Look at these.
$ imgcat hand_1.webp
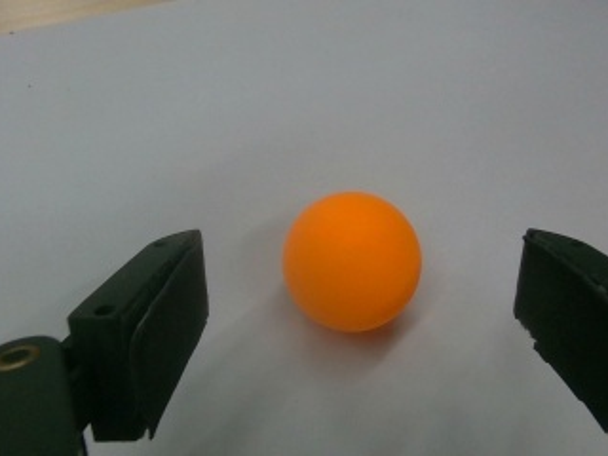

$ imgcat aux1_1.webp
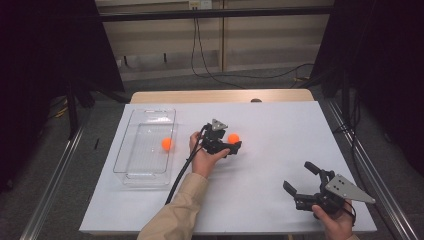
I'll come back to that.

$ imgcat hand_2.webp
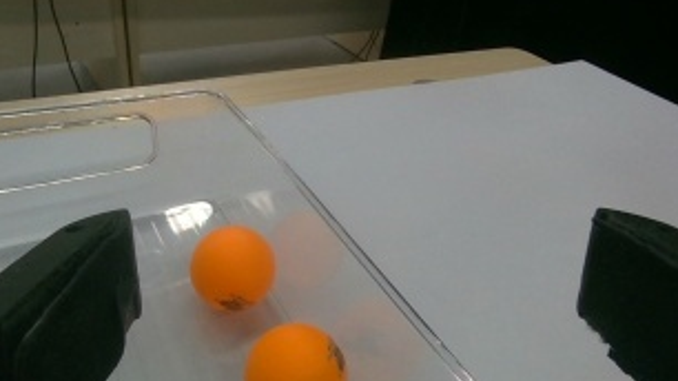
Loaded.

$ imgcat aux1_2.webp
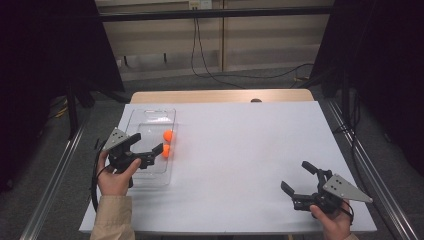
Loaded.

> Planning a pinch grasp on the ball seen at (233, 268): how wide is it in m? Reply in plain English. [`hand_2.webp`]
Just about 0.039 m.
